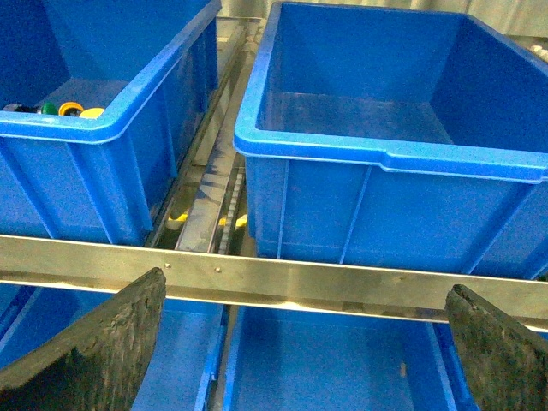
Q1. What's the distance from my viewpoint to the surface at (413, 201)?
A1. 11.4 in

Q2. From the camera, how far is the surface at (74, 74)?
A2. 27.5 in

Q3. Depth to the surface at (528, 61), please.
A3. 16.7 in

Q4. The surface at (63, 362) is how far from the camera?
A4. 2.5 in

